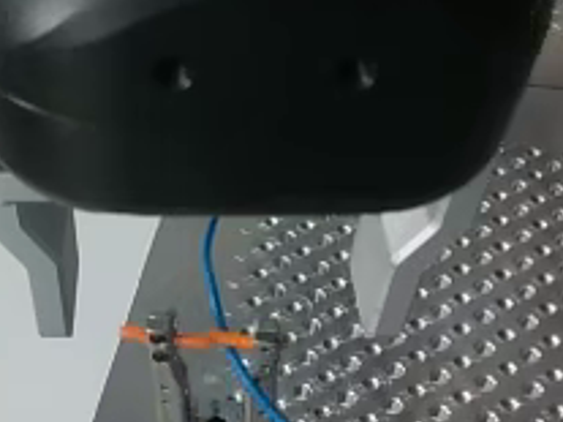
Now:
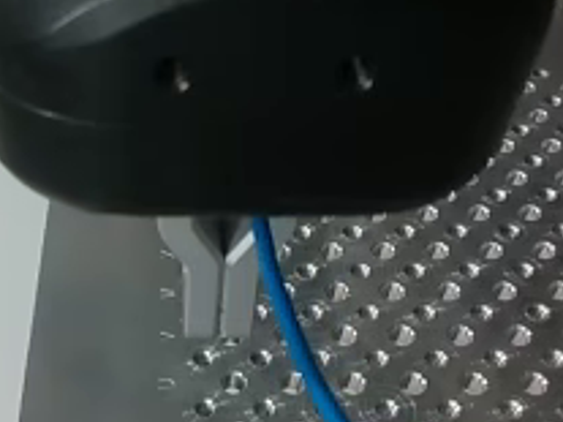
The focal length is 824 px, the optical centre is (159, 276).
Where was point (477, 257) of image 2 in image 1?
[472, 289]
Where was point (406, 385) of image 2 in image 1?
[392, 370]
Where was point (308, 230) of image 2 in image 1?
[347, 253]
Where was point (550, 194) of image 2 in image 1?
[546, 251]
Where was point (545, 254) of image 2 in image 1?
[527, 294]
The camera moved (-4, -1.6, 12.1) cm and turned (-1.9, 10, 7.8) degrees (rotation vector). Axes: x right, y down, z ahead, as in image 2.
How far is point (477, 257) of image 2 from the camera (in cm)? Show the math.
Match in image 1: (472, 289)
Lens distortion: small
With the camera's turn undone = (472, 289) rotated by (1.9, -10, -7.8) degrees = (314, 231)
Parallax in x = 314 - 477 = -163 px
Pixels from centre = 314 - 159 = 155 px
Depth = (focal length * move right - pixels from centre * move ahead) / parallax = (824 * (-4) - 155 * 12.1) / (-163) = (-3296 - 1875.5) / (-163) = -5171.5 / (-163) = 31.7 cm
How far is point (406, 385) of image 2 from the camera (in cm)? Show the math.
Match in image 1: (392, 370)
Lens distortion: small
With the camera's turn undone = (392, 370) rotated by (1.9, -10, -7.8) degrees = (251, 318)
Parallax in x = 251 - 406 = -155 px
Pixels from centre = 251 - 159 = 92 px
Depth = (focal length * move right - pixels from centre * move ahead) / parallax = (824 * (-4) - 92 * 12.1) / (-155) = (-3296 - 1113.2) / (-155) = -4409.2 / (-155) = 28.4 cm
